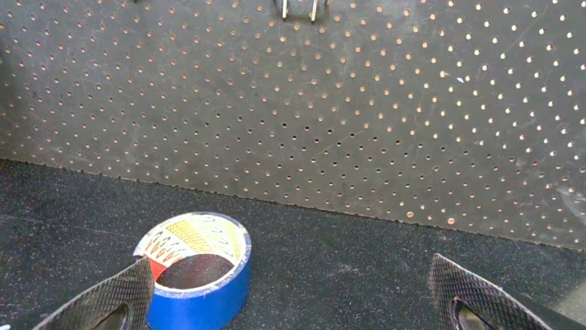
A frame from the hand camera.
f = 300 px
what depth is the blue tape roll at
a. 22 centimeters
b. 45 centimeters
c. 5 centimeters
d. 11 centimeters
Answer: a. 22 centimeters
